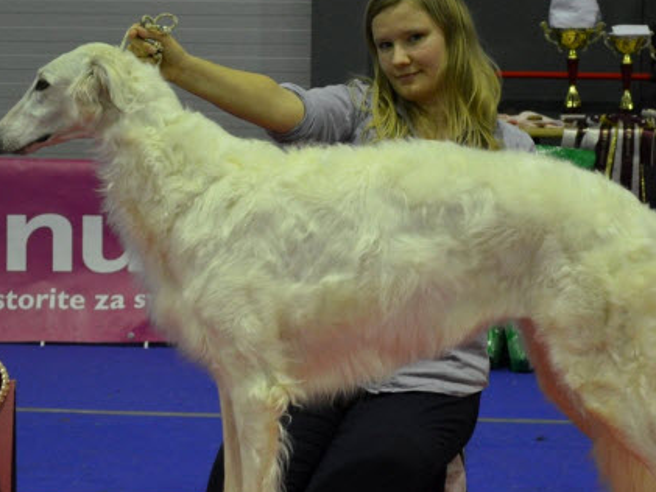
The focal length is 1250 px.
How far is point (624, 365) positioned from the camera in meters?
2.95

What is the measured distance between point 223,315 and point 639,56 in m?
6.73

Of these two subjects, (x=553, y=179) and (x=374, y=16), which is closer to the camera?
(x=553, y=179)

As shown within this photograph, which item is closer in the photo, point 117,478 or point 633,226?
point 633,226

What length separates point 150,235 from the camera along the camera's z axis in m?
3.09

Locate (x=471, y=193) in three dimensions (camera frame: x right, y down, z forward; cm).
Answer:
(35, -13, 302)

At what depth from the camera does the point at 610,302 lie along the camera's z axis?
2.93 meters

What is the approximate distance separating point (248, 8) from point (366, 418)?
589 centimetres

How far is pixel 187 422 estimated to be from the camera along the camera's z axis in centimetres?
544

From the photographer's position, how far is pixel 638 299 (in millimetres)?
2938

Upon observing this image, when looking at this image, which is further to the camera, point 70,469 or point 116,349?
point 116,349

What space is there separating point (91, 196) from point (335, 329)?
4.42m

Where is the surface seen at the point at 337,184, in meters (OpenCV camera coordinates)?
(0.02, -0.15, 3.06)

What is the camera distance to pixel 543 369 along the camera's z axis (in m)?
3.25

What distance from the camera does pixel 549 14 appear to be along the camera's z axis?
8.53 m

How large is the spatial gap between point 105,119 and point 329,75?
575 centimetres

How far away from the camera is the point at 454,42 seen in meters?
3.60

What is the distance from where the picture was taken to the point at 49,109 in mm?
3072

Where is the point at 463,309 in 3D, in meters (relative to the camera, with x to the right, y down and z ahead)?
(0.33, 0.15, 3.05)

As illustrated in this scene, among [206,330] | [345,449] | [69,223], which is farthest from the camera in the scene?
[69,223]

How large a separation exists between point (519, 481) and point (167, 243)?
205 centimetres

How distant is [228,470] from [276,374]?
359 millimetres

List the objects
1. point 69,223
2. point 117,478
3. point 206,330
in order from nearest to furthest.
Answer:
point 206,330 → point 117,478 → point 69,223
